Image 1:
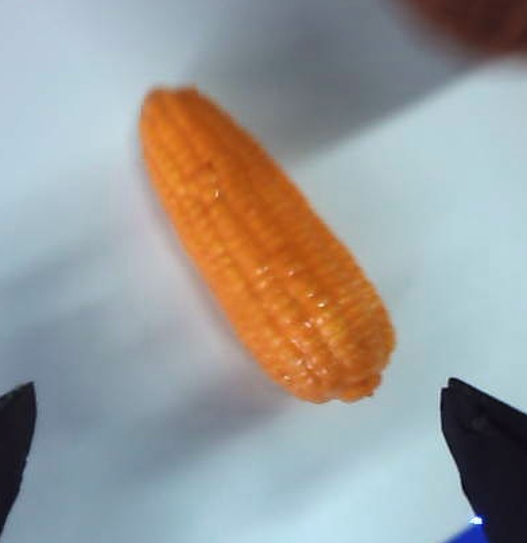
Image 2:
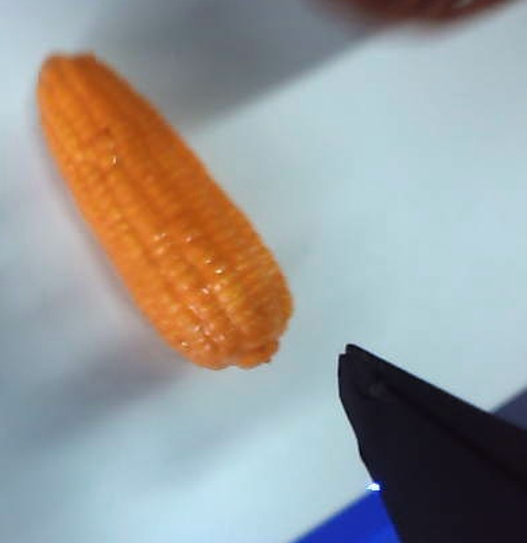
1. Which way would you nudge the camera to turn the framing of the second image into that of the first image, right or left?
Left
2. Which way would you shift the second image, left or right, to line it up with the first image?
Right
